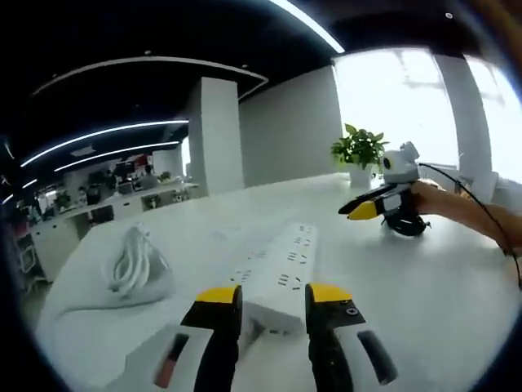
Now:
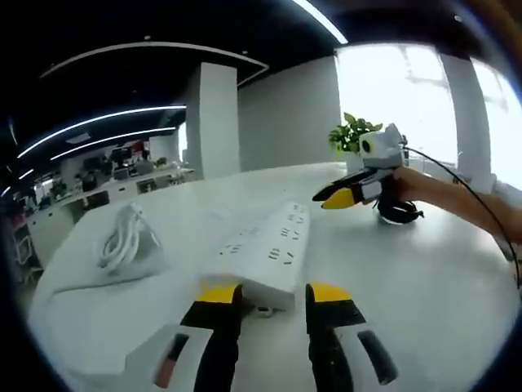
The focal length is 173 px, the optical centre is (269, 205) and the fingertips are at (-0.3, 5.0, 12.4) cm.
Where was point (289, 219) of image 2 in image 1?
[297, 240]
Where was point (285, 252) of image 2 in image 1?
[293, 277]
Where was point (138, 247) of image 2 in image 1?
[149, 271]
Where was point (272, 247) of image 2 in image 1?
[280, 272]
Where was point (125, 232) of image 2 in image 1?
[134, 256]
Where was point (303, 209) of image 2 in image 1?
[310, 229]
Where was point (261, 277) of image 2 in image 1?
[271, 302]
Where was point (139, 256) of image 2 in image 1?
[150, 280]
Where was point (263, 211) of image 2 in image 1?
[269, 230]
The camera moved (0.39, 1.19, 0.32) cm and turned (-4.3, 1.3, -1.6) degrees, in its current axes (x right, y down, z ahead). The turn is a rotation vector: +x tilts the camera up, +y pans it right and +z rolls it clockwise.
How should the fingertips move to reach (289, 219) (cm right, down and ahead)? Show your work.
Same point in image 1: (297, 240)
Lens distortion: small
With the camera's turn undone = (297, 240) rotated by (4.3, -1.3, 1.6) degrees = (292, 227)
Disparity in y = 227 - 219 = 8 px, too small to triangulate
Depth ≈ 22.5 cm
Right of the camera = (x - centre x) · depth / focal length = (289 - 269) · 22.5 / 173 = 2.6 cm
Down from the camera = (y - centre y) · depth / focal length = (219 - 205) · 22.5 / 173 = 1.8 cm
From the fingertips = (right, down, depth) - fingertips = (2.6, 1.8, 22.5) - (-0.3, 5.0, 12.4) = (2.9, -3.2, 10.1) cm
Is that point where the fingertips would close? no
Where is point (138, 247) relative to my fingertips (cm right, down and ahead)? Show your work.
Same point in image 1: (149, 271)
Lens distortion: too large to triangulate
Depth ≈ 17.3 cm
Right of the camera ≈ -17.1 cm
Down from the camera ≈ 5.4 cm
From the fingertips = (right, down, depth) - fingertips = (-17.1, 5.4, 17.3) - (-0.3, 5.0, 12.4) = (-16.8, 0.4, 4.9) cm
Is that point where the fingertips would close? no
